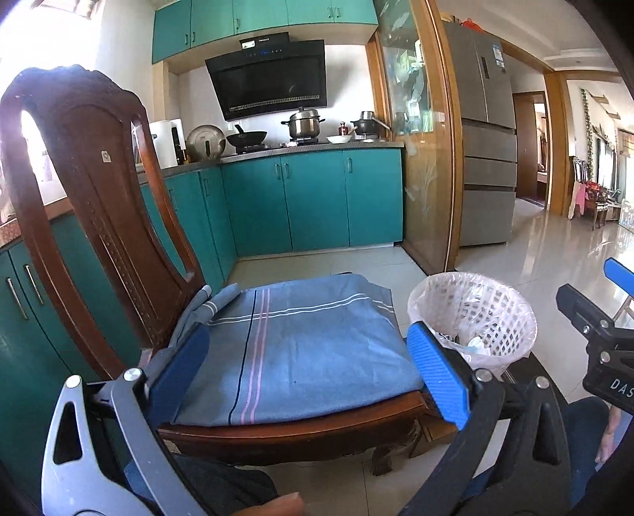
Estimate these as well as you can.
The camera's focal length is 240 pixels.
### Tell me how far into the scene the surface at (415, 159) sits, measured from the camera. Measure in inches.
54.2

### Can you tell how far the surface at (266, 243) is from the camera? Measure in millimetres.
1771

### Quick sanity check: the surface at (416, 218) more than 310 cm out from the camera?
No

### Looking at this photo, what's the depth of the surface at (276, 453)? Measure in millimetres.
272

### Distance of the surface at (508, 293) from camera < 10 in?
No

